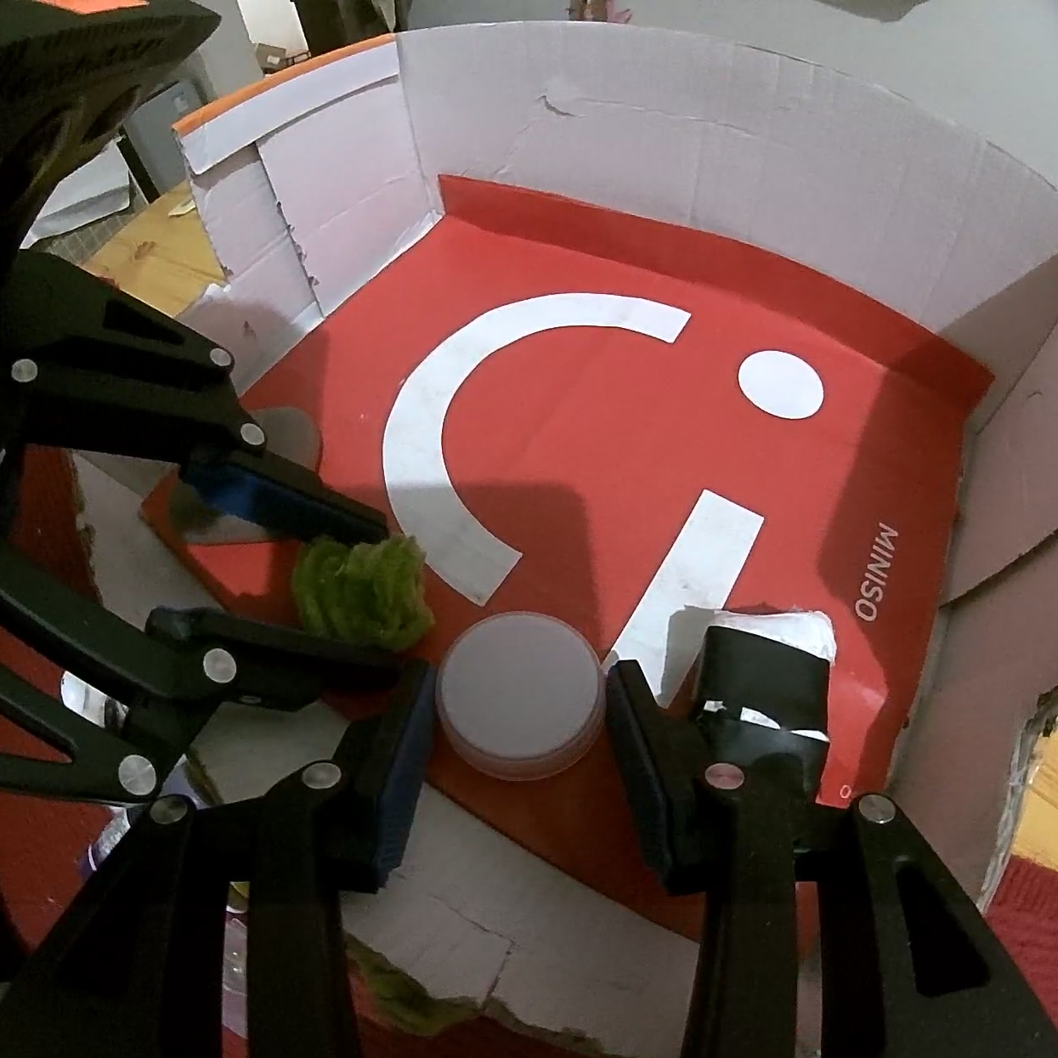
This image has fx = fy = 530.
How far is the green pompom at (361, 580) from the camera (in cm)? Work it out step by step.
Physical size ≈ 2.6 cm
Edges: (361, 544), (363, 644)
Size in the image = √((363 − 361)² + (644 − 544)²) = 100 px
Distance = focal length × physical size / size in the image = 530 × 2.6 / 100 = 13.8 cm
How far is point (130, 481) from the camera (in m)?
0.163
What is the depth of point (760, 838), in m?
0.060
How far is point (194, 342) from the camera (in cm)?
10.5
